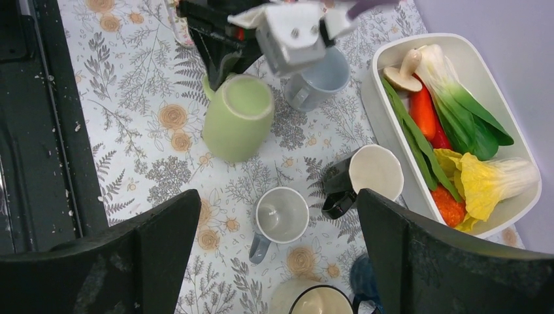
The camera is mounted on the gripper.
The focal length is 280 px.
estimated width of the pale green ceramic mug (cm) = 7.6
